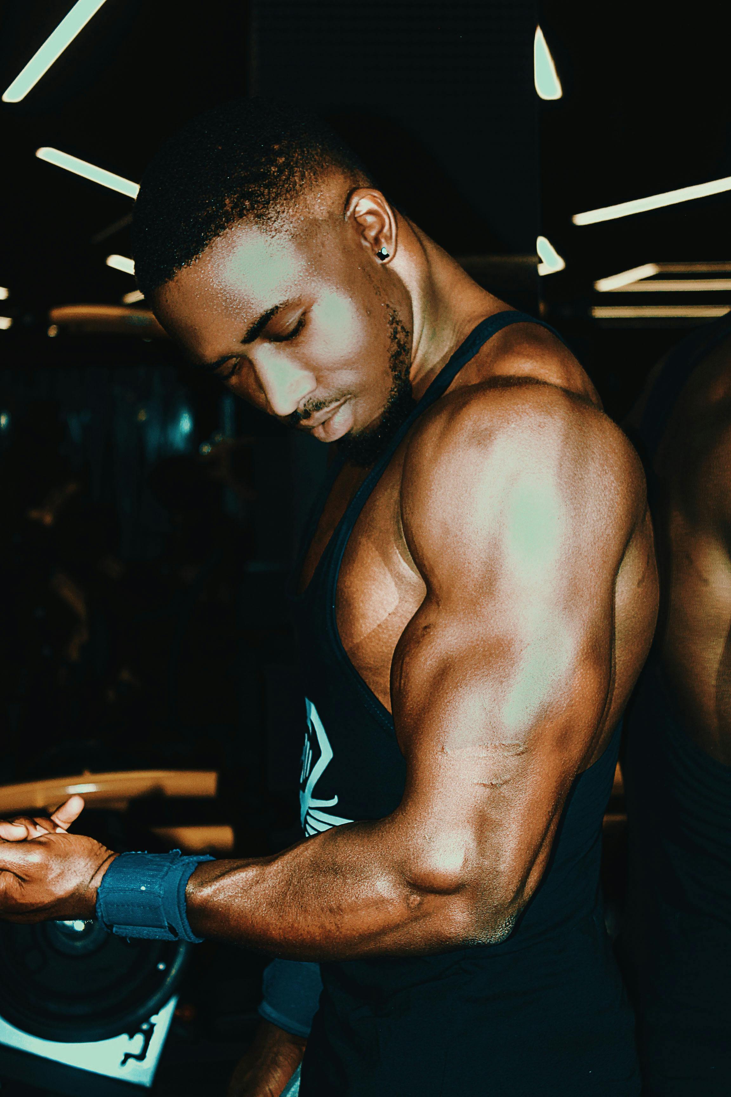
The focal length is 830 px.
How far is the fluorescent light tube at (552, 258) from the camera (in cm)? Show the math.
Edges: (542, 236), (542, 275)
Real span: about 29.6 cm
Span in the image = 275 - 236 = 39 px
Depth = focal length * real span / span in the image = 830 * 29.6 / 39 = 629.9 cm
